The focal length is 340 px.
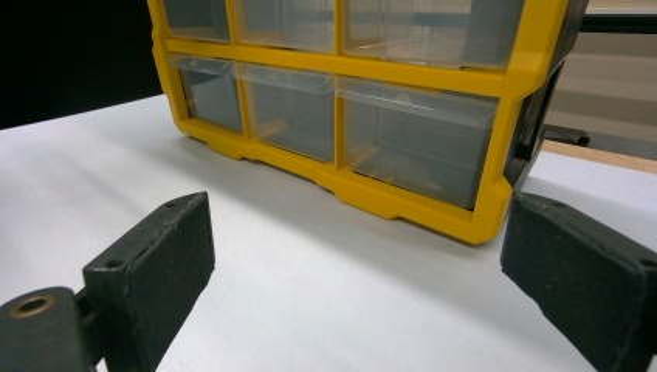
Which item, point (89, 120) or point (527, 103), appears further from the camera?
point (89, 120)

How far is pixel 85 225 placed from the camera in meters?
0.273

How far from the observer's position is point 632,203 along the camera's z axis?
0.913 feet

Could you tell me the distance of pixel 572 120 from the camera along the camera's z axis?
0.932 m

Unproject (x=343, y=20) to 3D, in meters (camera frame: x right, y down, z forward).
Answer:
(0.011, -0.116, 0.237)

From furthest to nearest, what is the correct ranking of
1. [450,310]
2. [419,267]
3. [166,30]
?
[166,30]
[419,267]
[450,310]

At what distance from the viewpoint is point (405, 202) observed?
25.2 centimetres

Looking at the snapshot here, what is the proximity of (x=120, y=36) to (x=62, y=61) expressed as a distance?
0.652ft

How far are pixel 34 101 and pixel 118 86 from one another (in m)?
0.247

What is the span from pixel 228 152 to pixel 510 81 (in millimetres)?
288

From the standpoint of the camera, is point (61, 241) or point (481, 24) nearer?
point (481, 24)

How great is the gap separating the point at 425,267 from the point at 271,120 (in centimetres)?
20.2

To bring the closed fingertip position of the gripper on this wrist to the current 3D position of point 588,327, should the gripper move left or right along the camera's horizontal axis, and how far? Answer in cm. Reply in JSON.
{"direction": "right", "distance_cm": 4.8}

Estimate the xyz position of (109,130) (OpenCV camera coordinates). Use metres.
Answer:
(-0.304, -0.076, 0.464)

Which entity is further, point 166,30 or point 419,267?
point 166,30

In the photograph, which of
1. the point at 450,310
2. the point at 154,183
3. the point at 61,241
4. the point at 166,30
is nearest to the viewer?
the point at 450,310

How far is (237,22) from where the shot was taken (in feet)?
1.001

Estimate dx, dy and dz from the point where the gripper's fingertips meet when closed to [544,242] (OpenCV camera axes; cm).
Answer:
(4.5, 0.8, -2.9)

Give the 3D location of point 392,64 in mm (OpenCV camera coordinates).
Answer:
(43, -80, 222)

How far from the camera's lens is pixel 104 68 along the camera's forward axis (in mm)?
1154

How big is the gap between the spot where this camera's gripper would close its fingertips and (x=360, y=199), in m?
0.166

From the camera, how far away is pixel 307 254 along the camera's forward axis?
0.780ft

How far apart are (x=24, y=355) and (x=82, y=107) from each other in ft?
4.569

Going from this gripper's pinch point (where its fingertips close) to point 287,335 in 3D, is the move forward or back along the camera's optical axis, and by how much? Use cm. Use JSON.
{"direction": "forward", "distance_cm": 7.0}

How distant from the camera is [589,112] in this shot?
2.951ft

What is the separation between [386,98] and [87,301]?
0.666 ft

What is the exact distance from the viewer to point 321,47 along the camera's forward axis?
258 millimetres
